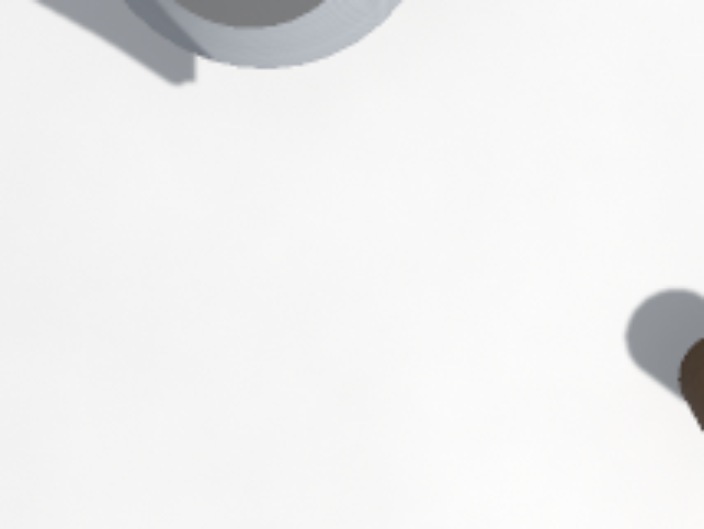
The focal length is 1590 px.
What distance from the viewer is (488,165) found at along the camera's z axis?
0.329 meters

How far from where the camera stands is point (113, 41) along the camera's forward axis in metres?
0.322

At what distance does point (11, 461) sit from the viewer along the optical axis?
13.67 inches

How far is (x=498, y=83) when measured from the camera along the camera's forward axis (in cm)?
32.4
